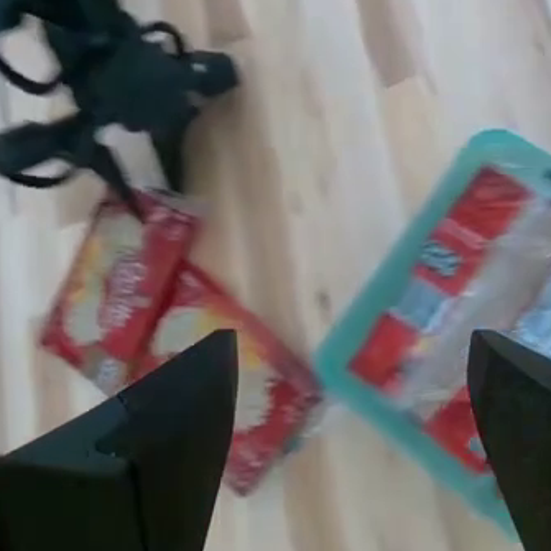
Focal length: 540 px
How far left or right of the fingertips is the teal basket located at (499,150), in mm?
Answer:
right 105 mm
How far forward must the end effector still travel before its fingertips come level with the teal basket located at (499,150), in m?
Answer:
0.230 m
